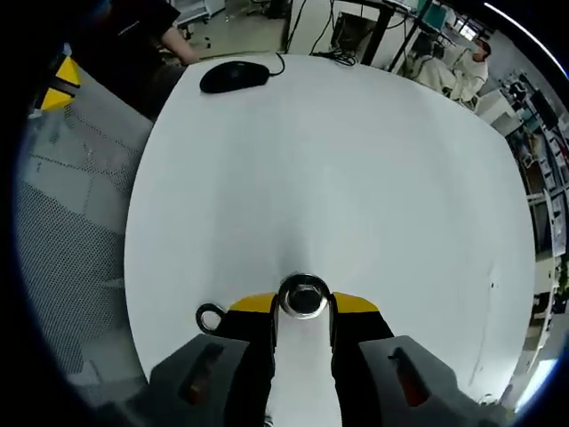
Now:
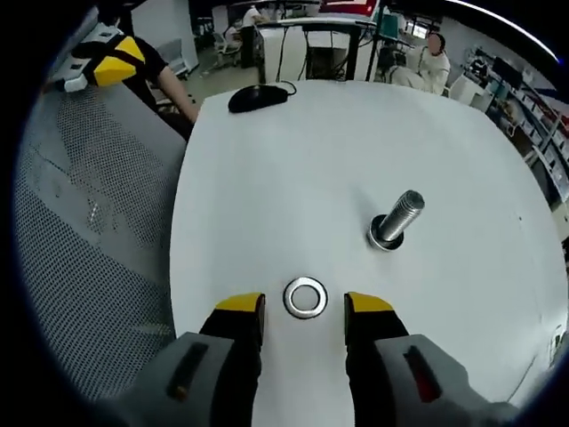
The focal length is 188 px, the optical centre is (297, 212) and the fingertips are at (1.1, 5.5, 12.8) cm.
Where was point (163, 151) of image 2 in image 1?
[126, 135]
